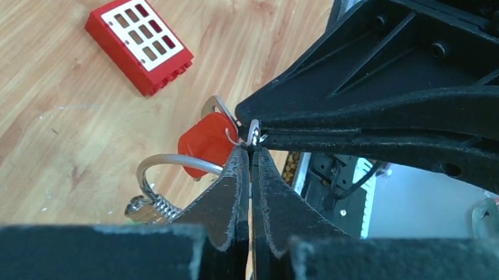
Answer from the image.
Any idea how wide the small red block near 135,38 is? Use millimetres.
Around 68 mm, I'd say.

How long is the small red block near 135,38 from one end to the other? Use millimetres.
It measures roughly 100 mm.

Estimate the distance between the camera and the red tag near 204,144. Use millimetres.
168 mm from the camera.

